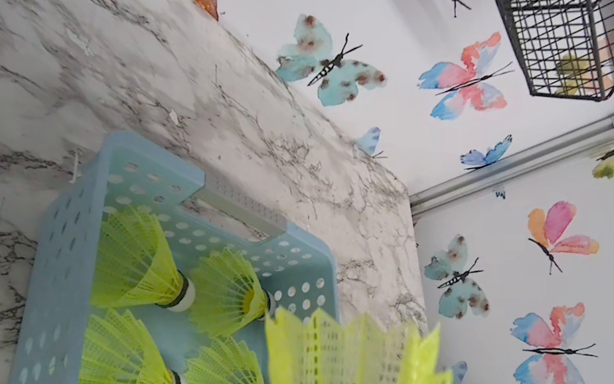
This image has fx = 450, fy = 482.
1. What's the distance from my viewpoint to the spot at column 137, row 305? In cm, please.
31.6 cm
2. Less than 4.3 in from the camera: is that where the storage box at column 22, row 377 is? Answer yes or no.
No
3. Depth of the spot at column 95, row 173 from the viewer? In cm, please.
24.1 cm
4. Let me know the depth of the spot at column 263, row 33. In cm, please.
53.8 cm
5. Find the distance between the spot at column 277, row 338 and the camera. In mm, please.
87 mm
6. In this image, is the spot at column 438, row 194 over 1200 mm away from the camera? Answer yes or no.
No
